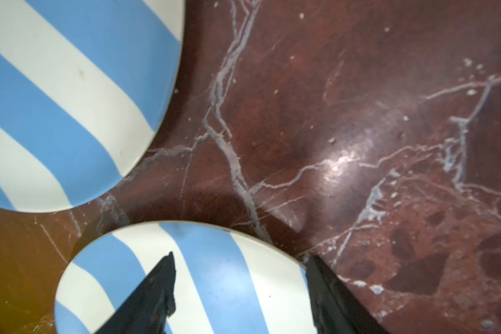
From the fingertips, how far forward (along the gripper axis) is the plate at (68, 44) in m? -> 0.044 m
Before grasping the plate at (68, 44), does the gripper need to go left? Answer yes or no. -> yes
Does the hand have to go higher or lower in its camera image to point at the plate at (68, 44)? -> up
